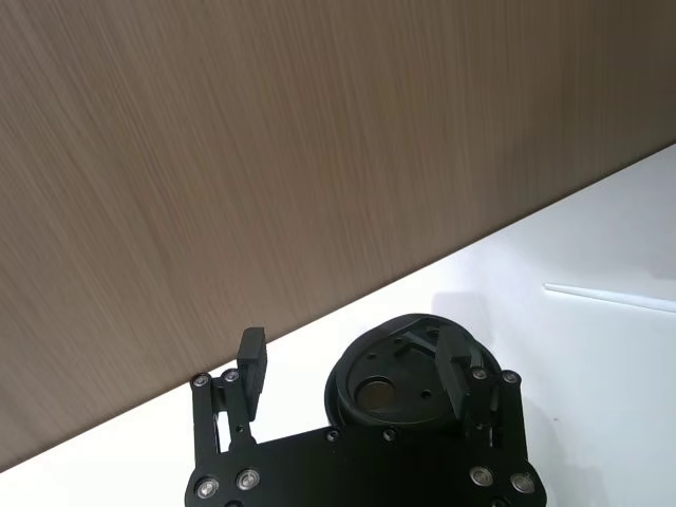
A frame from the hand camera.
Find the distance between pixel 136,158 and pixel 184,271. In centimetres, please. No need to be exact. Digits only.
10
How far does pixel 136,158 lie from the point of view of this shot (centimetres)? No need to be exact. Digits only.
32
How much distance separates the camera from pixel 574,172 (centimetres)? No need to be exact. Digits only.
54
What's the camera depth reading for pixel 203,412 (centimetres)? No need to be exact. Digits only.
15
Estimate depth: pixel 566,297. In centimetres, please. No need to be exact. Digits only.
38
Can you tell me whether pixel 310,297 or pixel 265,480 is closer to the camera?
pixel 265,480
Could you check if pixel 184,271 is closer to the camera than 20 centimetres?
no
